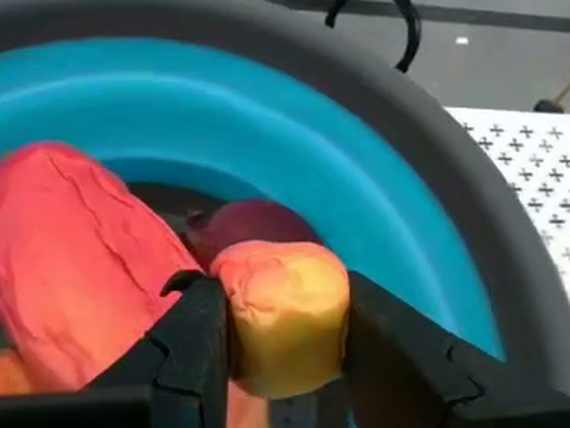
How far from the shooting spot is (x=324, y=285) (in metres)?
0.094

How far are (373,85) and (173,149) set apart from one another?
6.9cm

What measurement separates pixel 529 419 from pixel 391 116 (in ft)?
0.380

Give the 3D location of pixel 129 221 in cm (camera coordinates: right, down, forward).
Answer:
(-4.2, 0.2, 14.0)

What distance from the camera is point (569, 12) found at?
6.436ft

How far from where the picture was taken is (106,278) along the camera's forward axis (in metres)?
0.130

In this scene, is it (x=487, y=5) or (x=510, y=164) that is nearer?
(x=510, y=164)

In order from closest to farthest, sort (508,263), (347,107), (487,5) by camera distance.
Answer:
(508,263) → (347,107) → (487,5)

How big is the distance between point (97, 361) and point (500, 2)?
6.905 feet

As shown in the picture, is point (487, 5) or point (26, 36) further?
point (487, 5)

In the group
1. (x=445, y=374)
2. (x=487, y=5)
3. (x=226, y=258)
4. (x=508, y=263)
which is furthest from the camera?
(x=487, y=5)

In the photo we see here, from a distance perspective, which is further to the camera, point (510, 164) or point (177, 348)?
point (510, 164)

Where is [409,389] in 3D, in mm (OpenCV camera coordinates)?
(16, 23, 72)

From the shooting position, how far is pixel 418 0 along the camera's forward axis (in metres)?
1.822

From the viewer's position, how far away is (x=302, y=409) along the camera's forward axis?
0.584 ft

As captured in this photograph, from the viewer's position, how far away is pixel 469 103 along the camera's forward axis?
5.413 ft

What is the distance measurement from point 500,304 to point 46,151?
0.414 feet

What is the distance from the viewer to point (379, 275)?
0.163 m

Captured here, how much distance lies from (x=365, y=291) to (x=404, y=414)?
0.026 m

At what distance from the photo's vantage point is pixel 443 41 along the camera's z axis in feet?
5.746

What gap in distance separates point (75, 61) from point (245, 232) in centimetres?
7.3

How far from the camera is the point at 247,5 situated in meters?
0.153

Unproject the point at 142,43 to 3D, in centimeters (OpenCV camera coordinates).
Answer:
(-4.3, -5.2, 15.6)
